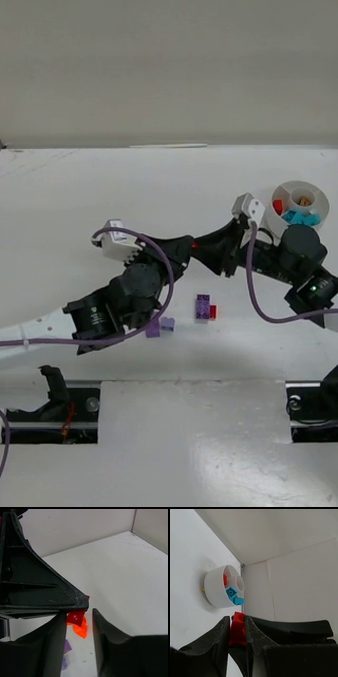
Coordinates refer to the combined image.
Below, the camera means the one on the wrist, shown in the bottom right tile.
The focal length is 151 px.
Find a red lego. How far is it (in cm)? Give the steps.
Position in the image: (237, 629)
Edges: (237, 612), (237, 643)
Apparent size = 643 - 612 = 31 px
True size: about 3.2 cm
Depth = focal length * true size / apparent size = 151 * 3.2 / 31 = 15.6 cm
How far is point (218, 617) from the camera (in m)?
0.582
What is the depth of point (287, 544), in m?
0.784
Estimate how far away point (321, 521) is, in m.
0.656
